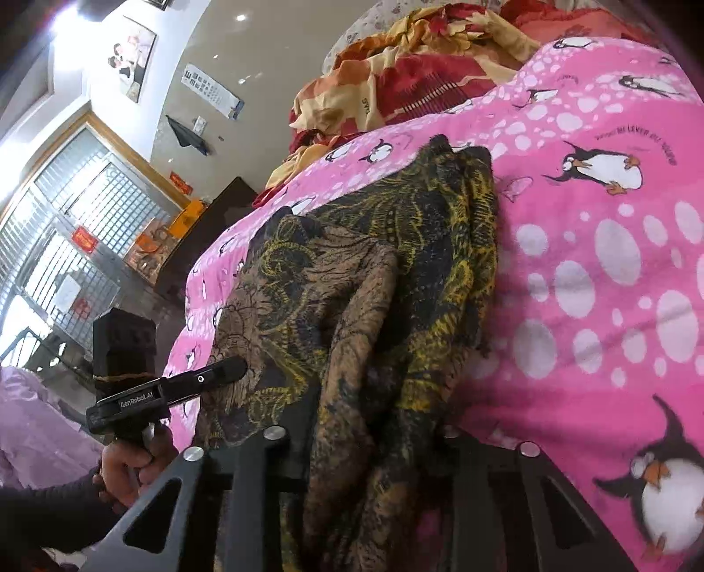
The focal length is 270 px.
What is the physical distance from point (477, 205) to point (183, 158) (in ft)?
7.723

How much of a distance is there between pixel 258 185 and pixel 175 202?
1.087 meters

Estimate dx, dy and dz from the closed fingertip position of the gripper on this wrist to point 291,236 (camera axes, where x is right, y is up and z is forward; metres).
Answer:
(-0.046, 0.089, 0.055)

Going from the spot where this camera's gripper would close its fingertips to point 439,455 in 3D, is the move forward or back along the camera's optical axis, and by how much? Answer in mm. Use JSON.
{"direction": "back", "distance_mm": 56}

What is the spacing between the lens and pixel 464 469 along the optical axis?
6.1cm

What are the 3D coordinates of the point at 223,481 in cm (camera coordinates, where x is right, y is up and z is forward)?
(-4.0, -5.2, 6.4)

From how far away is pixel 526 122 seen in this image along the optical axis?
0.130 metres

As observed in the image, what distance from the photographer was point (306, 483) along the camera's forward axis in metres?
0.069

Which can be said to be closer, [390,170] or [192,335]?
[390,170]

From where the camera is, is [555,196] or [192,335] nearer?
[555,196]

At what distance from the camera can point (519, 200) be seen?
0.108m

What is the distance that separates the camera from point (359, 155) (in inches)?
11.77

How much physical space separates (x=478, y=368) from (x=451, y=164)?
0.095 metres

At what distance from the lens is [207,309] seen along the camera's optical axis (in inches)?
17.88

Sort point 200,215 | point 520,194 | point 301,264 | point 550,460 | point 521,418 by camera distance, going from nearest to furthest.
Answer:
point 550,460
point 521,418
point 520,194
point 301,264
point 200,215

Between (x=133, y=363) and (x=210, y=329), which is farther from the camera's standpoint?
(x=210, y=329)

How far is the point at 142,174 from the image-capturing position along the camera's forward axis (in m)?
1.749

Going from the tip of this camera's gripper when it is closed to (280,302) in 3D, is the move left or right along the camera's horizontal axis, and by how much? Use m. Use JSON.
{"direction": "left", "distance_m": 0.046}

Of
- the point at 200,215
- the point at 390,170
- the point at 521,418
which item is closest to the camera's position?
the point at 521,418

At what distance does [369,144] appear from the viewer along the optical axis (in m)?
0.301

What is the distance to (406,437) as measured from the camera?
0.077 m

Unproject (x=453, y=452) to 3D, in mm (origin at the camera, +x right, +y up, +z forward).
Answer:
(30, -42, 70)

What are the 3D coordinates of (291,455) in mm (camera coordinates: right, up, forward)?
(-19, -44, 74)

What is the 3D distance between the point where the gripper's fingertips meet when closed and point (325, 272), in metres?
0.064

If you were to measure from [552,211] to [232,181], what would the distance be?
6.405 feet

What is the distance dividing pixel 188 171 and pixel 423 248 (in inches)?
94.25

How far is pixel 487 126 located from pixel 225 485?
0.278m
